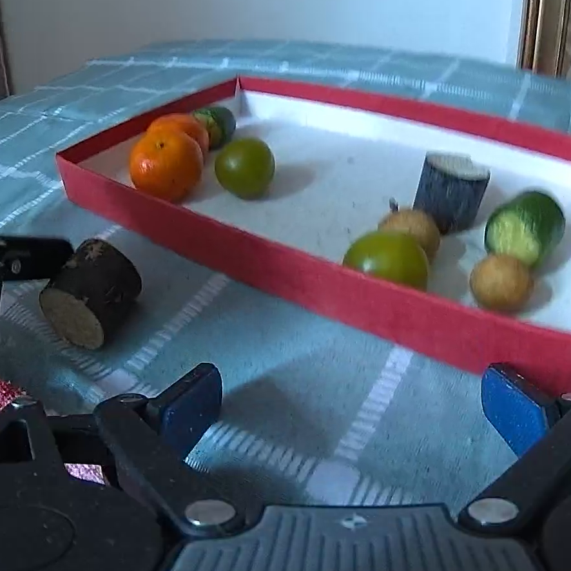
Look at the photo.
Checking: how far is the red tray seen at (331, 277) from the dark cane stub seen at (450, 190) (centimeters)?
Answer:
Approx. 9.1 centimeters.
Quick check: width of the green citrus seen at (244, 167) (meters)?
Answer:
Approx. 0.034 meters.
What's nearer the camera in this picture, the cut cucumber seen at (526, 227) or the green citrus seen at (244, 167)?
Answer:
The cut cucumber.
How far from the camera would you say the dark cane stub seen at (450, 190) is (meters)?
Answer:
Approx. 0.233 meters.
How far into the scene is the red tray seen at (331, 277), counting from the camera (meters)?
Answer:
Approx. 0.172 meters.
